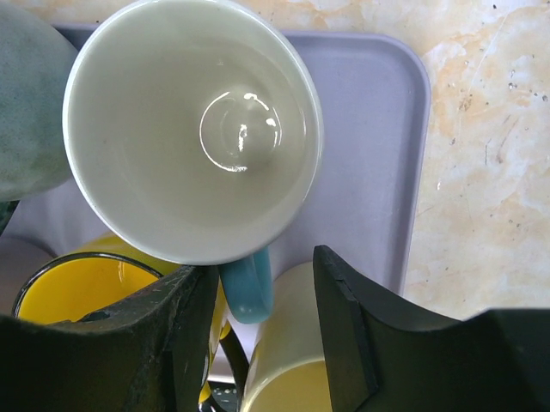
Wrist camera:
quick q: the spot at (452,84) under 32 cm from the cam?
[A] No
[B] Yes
B

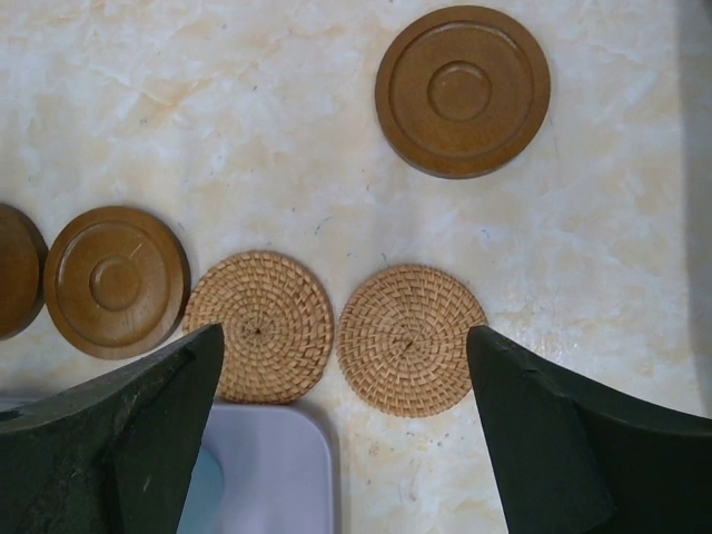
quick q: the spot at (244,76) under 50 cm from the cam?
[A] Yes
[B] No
A

